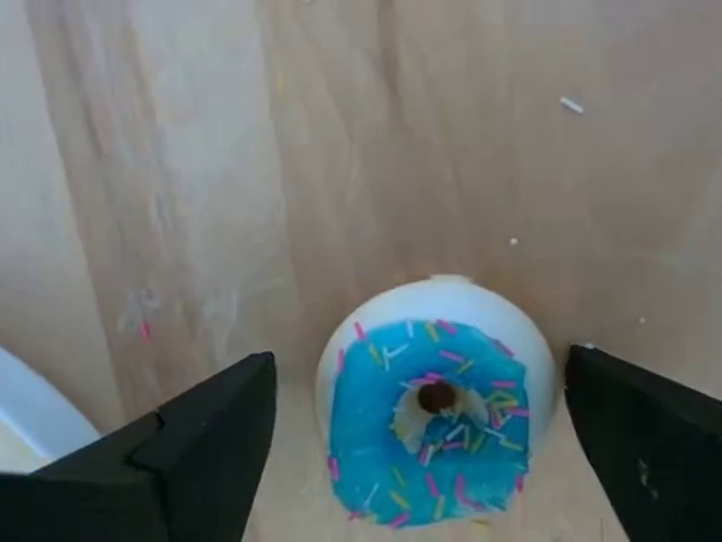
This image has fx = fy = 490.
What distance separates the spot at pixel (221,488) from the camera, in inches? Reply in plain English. The spot at pixel (221,488) lies at roughly 3in from the camera.
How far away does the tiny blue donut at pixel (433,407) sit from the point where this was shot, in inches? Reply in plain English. The camera is separated from the tiny blue donut at pixel (433,407) by 4in.
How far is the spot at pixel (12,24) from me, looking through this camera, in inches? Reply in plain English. Looking through the camera, the spot at pixel (12,24) is about 4in away.
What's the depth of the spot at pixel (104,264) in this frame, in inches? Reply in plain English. In camera coordinates, the spot at pixel (104,264) has a depth of 4in.
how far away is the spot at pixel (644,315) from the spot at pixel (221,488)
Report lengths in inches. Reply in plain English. The distance from the spot at pixel (221,488) to the spot at pixel (644,315) is 3in.
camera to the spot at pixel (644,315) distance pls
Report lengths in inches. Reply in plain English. The estimated depth of the spot at pixel (644,315) from the camera is 4in.
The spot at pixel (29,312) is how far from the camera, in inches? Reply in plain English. The estimated depth of the spot at pixel (29,312) from the camera is 4in.
